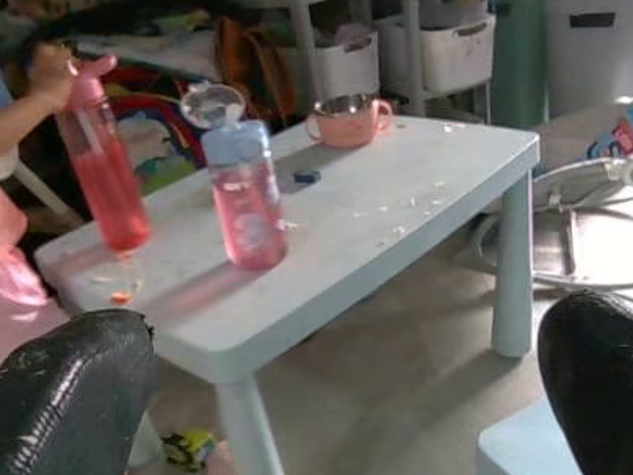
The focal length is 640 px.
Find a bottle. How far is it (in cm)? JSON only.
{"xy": [86, 126], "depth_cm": 87.4}
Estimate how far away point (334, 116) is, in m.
1.129
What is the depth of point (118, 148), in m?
0.907
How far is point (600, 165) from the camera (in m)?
1.306
